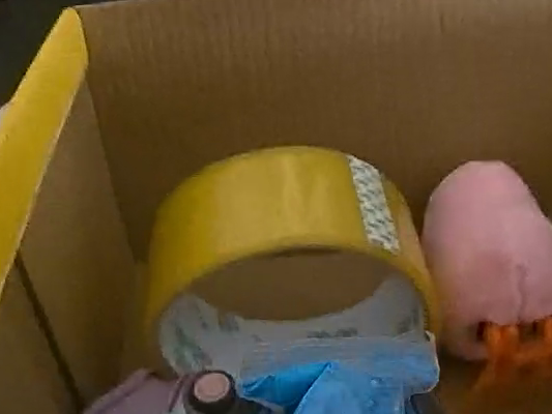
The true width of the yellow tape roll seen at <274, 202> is 8 centimeters.
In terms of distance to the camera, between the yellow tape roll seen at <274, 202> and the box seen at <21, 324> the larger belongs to the yellow tape roll.
